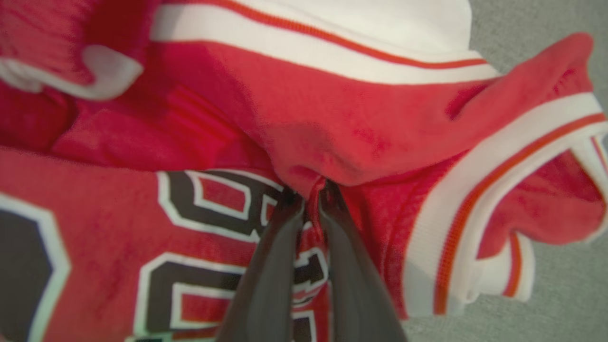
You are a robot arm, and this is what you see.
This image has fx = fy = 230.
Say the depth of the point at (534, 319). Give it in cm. 11.9 cm
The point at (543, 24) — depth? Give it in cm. 12.7 cm
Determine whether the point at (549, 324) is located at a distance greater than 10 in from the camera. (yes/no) No
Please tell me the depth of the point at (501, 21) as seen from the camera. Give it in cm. 12.3 cm
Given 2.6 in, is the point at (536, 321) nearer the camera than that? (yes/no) No
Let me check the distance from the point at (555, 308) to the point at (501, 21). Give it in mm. 162 mm
